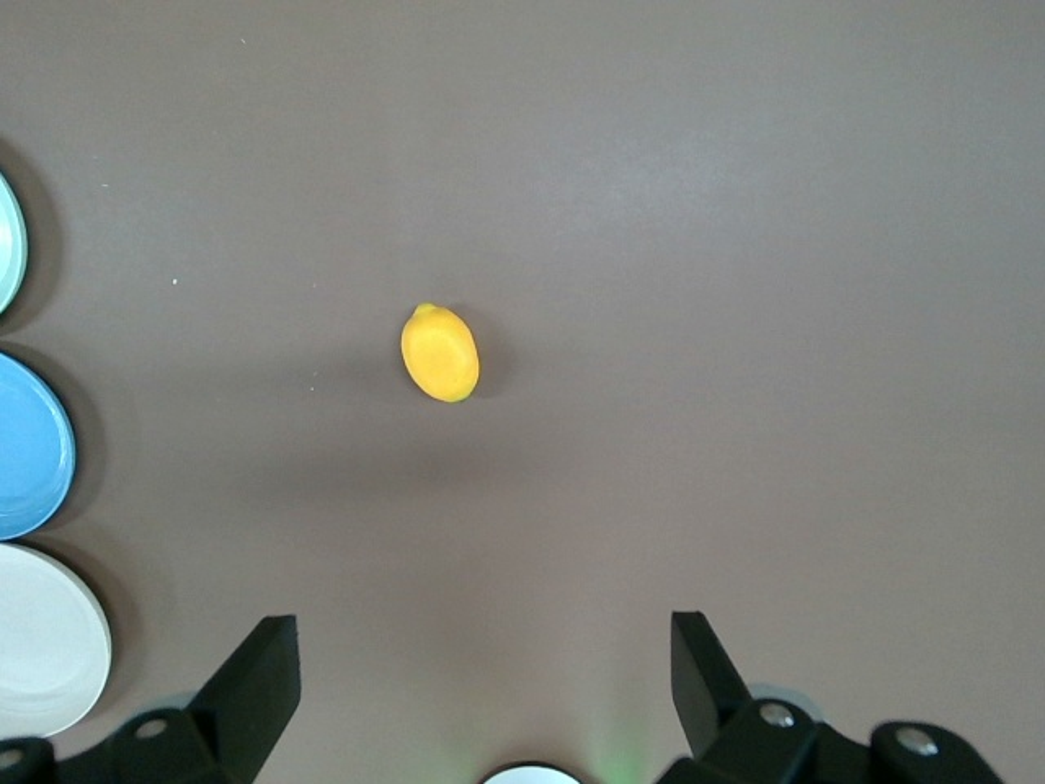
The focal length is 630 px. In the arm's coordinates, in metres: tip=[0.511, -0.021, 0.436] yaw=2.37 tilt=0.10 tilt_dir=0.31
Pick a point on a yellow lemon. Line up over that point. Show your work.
Yellow lemon: at (441, 355)
Spot straight below the gripper: (531, 364)
Offset right in the image ≈ -0.076 m
Offset up in the image ≈ 0.017 m
Image right, in the arm's axes = (cos(yaw), sin(yaw)) = (cos(2.37), sin(2.37)) = (-0.717, 0.697)
Image up, in the arm's axes = (-sin(yaw), cos(yaw)) = (-0.697, -0.717)
Move = offset right * image right + offset up * image up = -0.076 * (-0.717, 0.697) + 0.017 * (-0.697, -0.717) = (0.043, -0.065) m
Target = tip + move = (0.511, -0.021) + (0.043, -0.065) = (0.554, -0.086) m
Length of the move = sqrt(0.043^2 + (-0.065)^2) = 0.078 m
Lined up before moving (within 0.02 m)? 0.078 >= 0.02, so no
